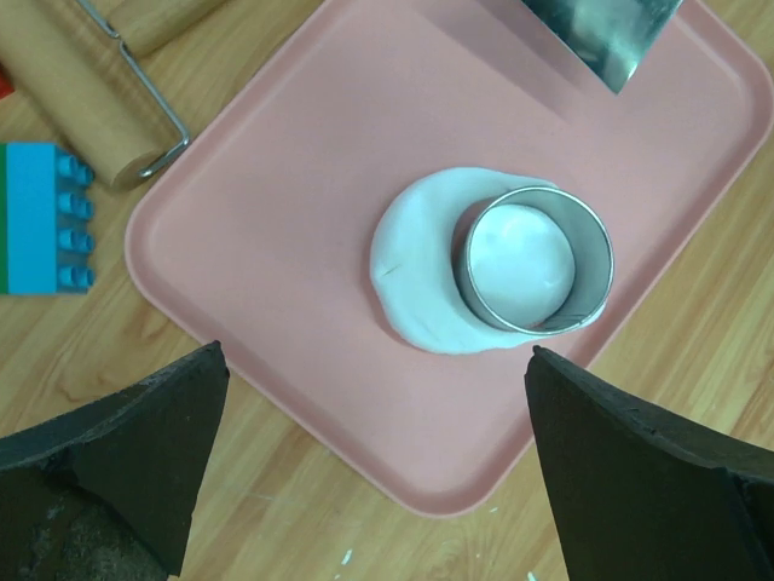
Filling the blank in 'the wooden roller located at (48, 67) is to the ___ of the soft white dough crescent', which word makes it true, left or right?
left

If the camera image were mistakenly flipped horizontally, would the wooden roller appear to the right or left of the gripper?
right

